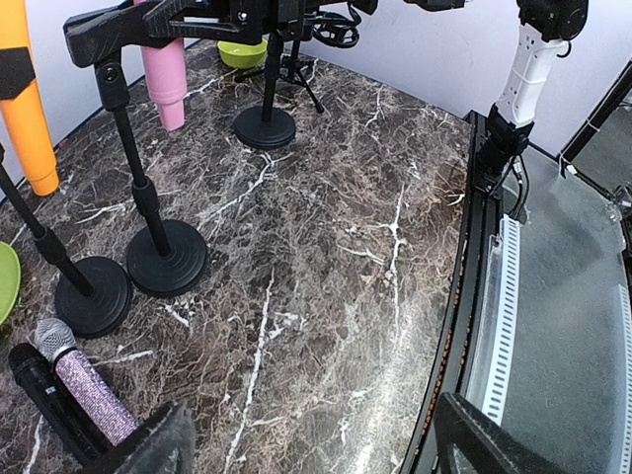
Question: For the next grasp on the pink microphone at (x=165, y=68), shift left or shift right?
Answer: left

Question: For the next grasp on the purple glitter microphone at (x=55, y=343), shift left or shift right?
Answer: left

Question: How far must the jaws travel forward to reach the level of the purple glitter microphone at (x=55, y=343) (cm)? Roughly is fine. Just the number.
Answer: 15

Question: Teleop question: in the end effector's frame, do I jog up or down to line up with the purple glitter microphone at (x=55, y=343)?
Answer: down

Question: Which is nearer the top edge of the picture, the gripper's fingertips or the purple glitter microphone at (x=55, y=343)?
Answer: the purple glitter microphone at (x=55, y=343)

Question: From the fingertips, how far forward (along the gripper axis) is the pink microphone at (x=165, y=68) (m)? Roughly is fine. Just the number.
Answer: 0.18

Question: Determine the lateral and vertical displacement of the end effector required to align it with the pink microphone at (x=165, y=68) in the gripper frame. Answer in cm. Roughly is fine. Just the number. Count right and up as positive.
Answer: (-11, 11)

